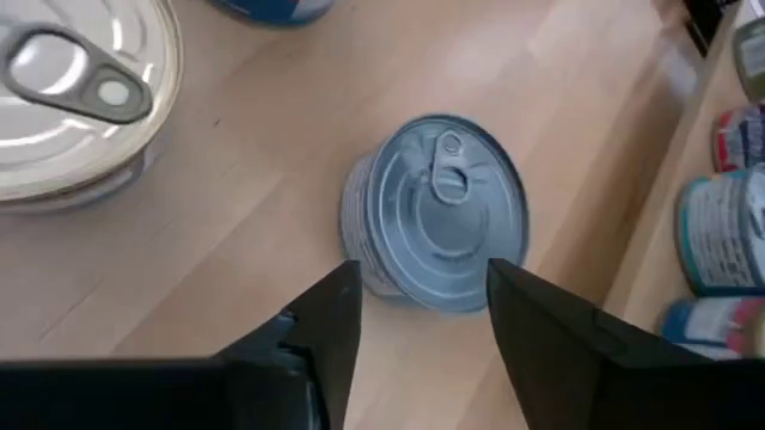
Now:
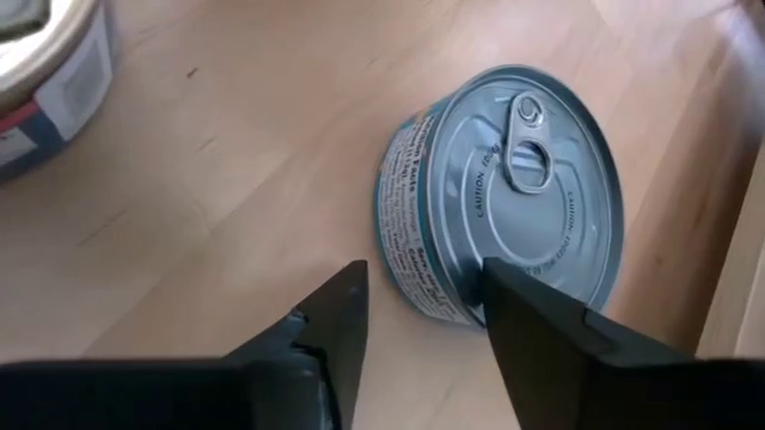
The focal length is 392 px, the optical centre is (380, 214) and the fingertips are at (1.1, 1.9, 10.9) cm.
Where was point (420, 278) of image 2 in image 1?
[368, 264]
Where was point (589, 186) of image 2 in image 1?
[502, 196]
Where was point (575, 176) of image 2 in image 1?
[490, 189]
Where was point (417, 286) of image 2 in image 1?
[371, 269]
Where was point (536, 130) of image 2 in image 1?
[457, 158]
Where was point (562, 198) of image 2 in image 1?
[479, 206]
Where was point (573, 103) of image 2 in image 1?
[487, 138]
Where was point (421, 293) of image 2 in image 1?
[375, 274]
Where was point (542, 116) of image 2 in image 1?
[461, 147]
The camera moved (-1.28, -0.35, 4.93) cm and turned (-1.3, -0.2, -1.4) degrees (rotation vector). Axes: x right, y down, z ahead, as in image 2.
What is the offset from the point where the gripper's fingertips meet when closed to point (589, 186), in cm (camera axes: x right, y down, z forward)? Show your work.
Same point in image 1: (502, 196)
Lens distortion: small
Without the rotation = (502, 196) rotated by (1.3, 0.2, 1.4) degrees = (504, 190)
Disparity in x = 504 - 589 = -85 px
Pixels from centre = 504 - 380 = 124 px
Depth = (focal length · move right - pixels from centre · move ahead) / disparity = (392 · (-1.28) - 124 · 4.93) / (-85) = (-501.76 - 611.32) / (-85) = -1113.08 / (-85) = 13.1 cm
Right of the camera = (x - centre x) · depth / focal length = (589 - 380) · 13.1 / 392 = 7.0 cm
Down from the camera = (y - centre y) · depth / focal length = (186 - 214) · 13.1 / 392 = -0.9 cm
Offset = (right, down, depth) - fingertips = (7.0, -0.9, 13.1) - (1.1, 1.9, 10.9) = (5.9, -2.8, 2.2) cm
Between the fingers? no
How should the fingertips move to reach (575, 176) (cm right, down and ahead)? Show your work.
Same point in image 1: (490, 189)
Lens distortion: small
Without the rotation = (490, 189) rotated by (1.3, 0.2, 1.4) degrees = (492, 183)
Disparity in x = 492 - 575 = -83 px
Pixels from centre = 492 - 380 = 112 px
Depth = (focal length · move right - pixels from centre · move ahead) / disparity = (392 · (-1.28) - 112 · 4.93) / (-83) = (-501.76 - 552.16) / (-83) = -1053.92 / (-83) = 12.7 cm
Right of the camera = (x - centre x) · depth / focal length = (575 - 380) · 12.7 / 392 = 6.3 cm
Down from the camera = (y - centre y) · depth / focal length = (176 - 214) · 12.7 / 392 = -1.2 cm
Offset = (right, down, depth) - fingertips = (6.3, -1.2, 12.7) - (1.1, 1.9, 10.9) = (5.2, -3.1, 1.8) cm
Between the fingers? no
